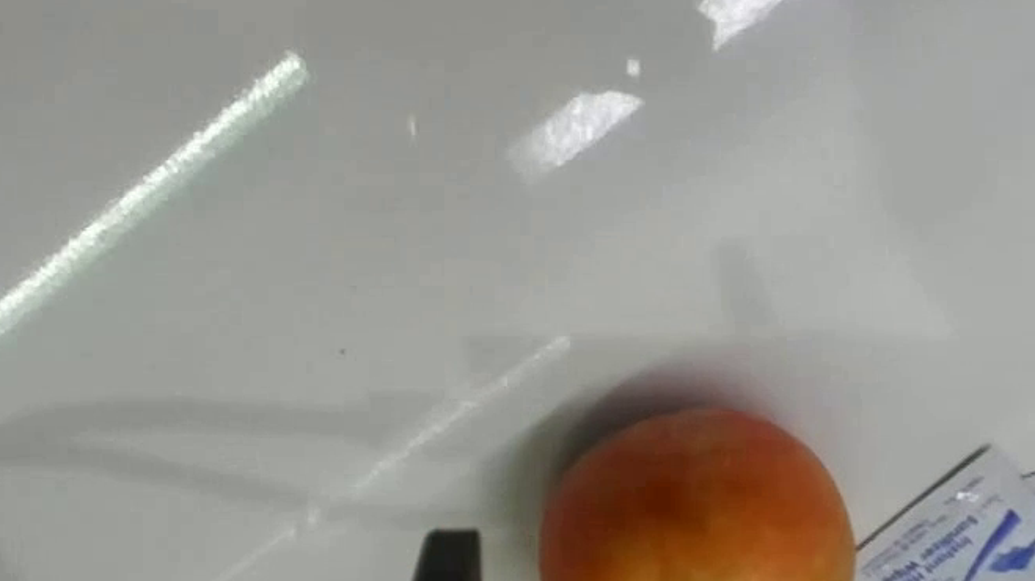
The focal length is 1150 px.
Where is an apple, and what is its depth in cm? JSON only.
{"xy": [694, 559], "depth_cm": 25.8}
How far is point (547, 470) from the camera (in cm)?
30.9
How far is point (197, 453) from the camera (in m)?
0.293
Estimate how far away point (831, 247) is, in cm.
28.7
